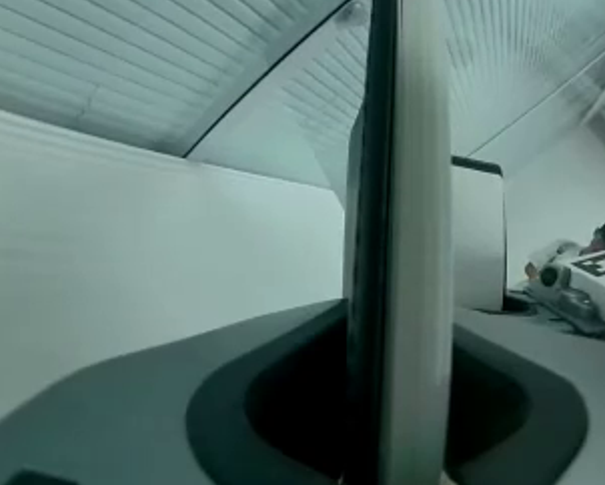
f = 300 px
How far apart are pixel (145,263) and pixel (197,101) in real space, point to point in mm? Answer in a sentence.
The segment joining pixel (145,263) and pixel (197,101) has a length of 237mm.
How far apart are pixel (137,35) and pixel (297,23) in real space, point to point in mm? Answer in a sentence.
The segment joining pixel (137,35) and pixel (297,23) has a length of 204mm.
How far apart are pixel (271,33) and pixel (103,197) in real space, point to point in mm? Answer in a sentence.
The segment joining pixel (271,33) and pixel (103,197) has a length of 299mm.
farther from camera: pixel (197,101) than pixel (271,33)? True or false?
True
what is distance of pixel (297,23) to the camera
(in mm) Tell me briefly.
The scene depth at pixel (297,23) is 341mm.
